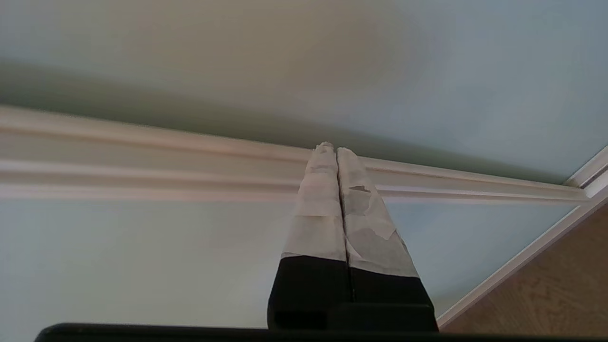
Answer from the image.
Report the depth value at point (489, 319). Approximately 28.6 in.
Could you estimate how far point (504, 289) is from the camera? Approximately 27.8 in.
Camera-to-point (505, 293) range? Approximately 27.8 in.
